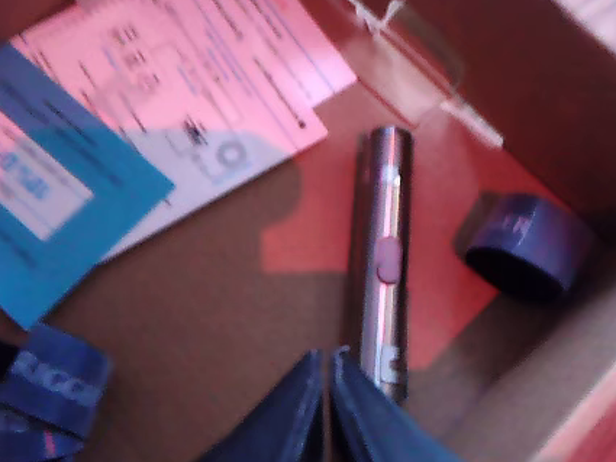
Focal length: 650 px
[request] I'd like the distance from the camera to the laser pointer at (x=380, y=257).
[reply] Around 20 cm.
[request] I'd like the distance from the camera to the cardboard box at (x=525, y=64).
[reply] Estimated at 19 cm.
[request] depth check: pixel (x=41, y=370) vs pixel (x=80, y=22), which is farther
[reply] Pixel (x=80, y=22) sits farther back.
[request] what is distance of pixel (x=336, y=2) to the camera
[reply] Around 24 cm.
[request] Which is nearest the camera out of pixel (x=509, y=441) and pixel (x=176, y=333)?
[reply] Pixel (x=509, y=441).
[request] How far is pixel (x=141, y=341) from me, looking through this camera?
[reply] The camera is 20 cm from pixel (x=141, y=341).
